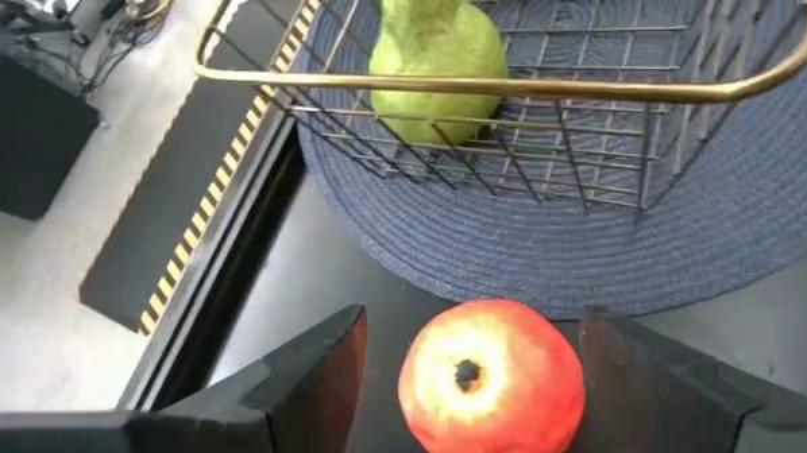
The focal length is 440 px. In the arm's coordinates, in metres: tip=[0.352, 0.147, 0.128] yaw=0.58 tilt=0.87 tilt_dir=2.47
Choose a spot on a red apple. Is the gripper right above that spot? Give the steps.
Red apple: pixel (493, 388)
Going straight down, the gripper lands at: (519, 367)
Offset right in the picture ≈ -0.009 m
Offset up in the picture ≈ -0.007 m
Picture right, in the arm's axes = (cos(yaw), sin(yaw)) = (cos(0.58), sin(0.58)) = (0.836, 0.548)
Picture up, in the arm's axes = (-sin(yaw), cos(yaw)) = (-0.548, 0.836)
Move = offset right × picture right + offset up × picture up = -0.009 × (0.836, 0.548) + (-0.007) × (-0.548, 0.836) = (-0.004, -0.011) m
Goal = tip + move = (0.352, 0.147) + (-0.004, -0.011) = (0.348, 0.136) m
Distance to move = √((-0.004)² + (-0.011)²) = 0.012 m
Lined up (within 0.02 m)? 0.012 < 0.02, so yes
